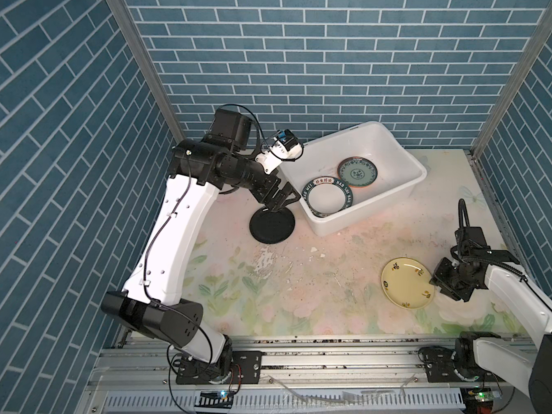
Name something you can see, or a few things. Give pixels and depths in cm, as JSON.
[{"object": "green rim plate", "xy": [325, 197], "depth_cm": 106.8}]
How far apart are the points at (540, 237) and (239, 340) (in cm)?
92.4
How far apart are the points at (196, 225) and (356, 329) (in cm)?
56.4
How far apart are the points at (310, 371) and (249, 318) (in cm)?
21.0
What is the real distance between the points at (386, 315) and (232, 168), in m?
0.608
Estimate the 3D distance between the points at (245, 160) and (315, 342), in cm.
54.6
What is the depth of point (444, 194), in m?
1.105
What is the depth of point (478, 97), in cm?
108.7
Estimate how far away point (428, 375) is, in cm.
73.7
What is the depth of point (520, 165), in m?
1.004
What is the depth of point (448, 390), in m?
0.721
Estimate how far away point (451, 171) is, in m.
1.196
